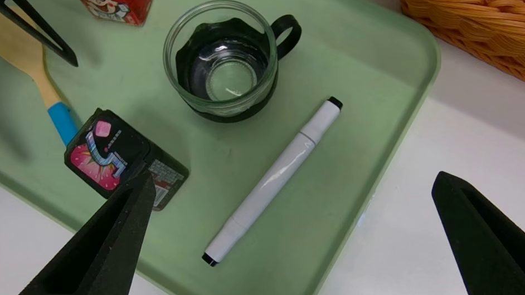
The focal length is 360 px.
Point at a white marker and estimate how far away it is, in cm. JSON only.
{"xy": [301, 146], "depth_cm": 26.3}
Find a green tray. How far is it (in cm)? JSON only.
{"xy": [363, 59], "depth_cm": 28.4}
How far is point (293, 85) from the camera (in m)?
0.29
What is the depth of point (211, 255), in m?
0.26
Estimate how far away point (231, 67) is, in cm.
28.7
